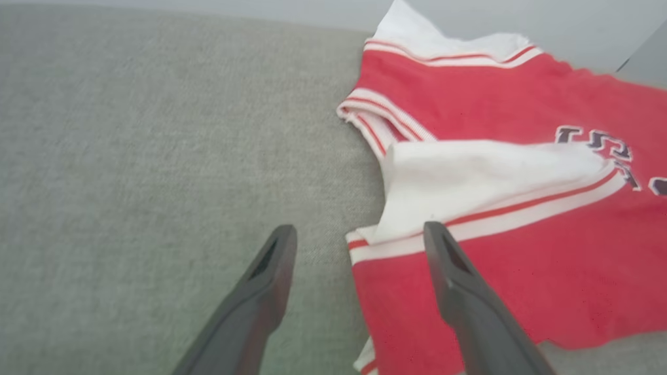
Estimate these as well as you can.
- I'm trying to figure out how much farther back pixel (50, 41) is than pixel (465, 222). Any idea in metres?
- 0.067 metres.
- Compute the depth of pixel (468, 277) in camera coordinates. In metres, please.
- 0.076 metres.
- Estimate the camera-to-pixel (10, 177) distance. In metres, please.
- Depth: 0.168 metres.
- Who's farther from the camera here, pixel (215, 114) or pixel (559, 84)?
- That's pixel (559, 84).
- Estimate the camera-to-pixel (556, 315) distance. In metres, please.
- Roughly 0.150 metres from the viewpoint.
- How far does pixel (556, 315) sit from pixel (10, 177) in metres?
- roughly 0.284 metres
